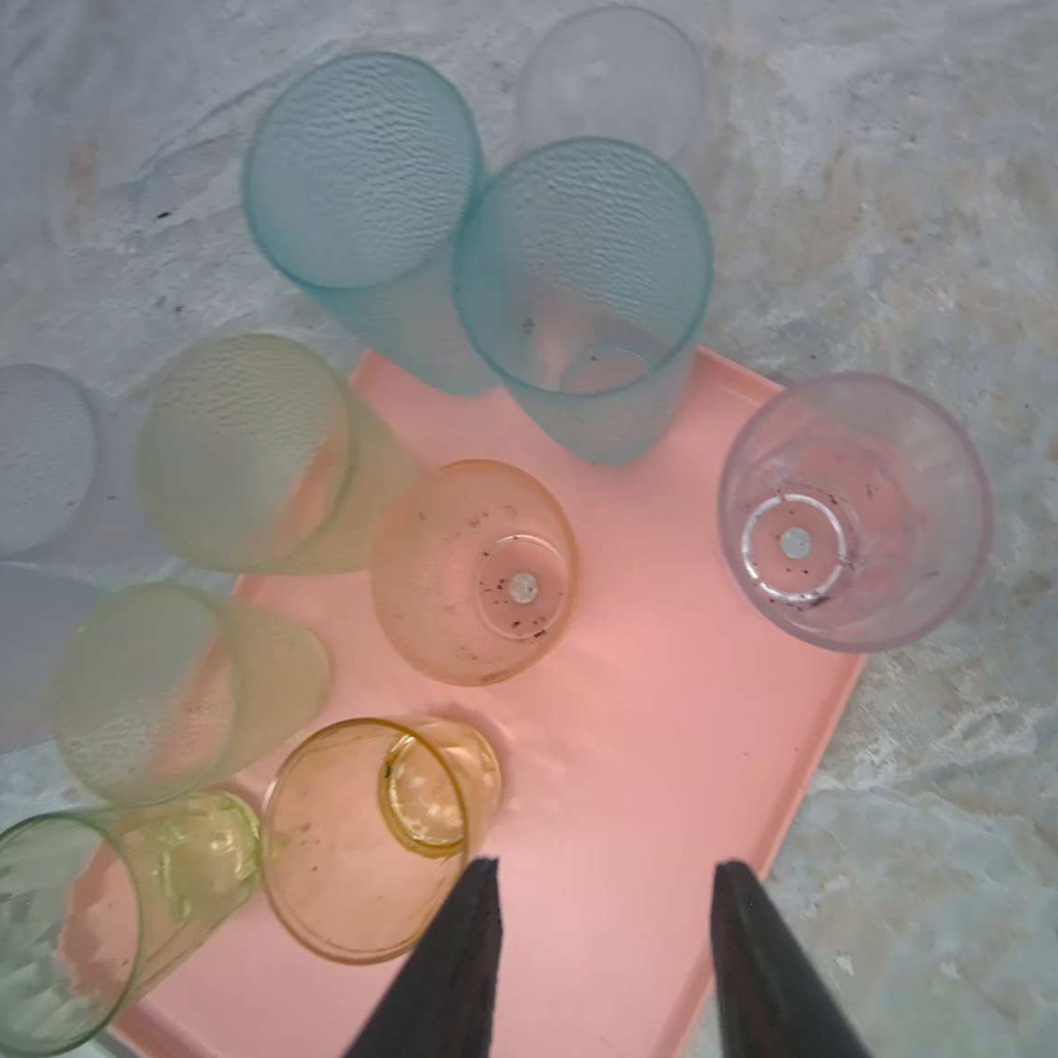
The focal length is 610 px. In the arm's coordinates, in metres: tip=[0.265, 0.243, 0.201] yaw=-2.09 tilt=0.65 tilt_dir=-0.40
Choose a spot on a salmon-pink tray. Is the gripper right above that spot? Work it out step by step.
Salmon-pink tray: pixel (631, 708)
Spot straight below the gripper: (638, 739)
Offset right in the image ~ -0.004 m
Offset up in the image ~ 0.013 m
Image right, in the arm's axes = (cos(yaw), sin(yaw)) = (cos(-2.09), sin(-2.09)) = (-0.496, -0.868)
Image up, in the arm's axes = (-sin(yaw), cos(yaw)) = (0.868, -0.496)
Move = offset right * image right + offset up * image up = -0.004 * (-0.496, -0.868) + 0.013 * (0.868, -0.496) = (0.013, -0.003) m
Goal = tip + move = (0.265, 0.243) + (0.013, -0.003) = (0.278, 0.240) m
Length of the move = sqrt(0.013**2 + (-0.003)**2) = 0.013 m
Lined up (within 0.02 m)? 0.013 < 0.02, so yes
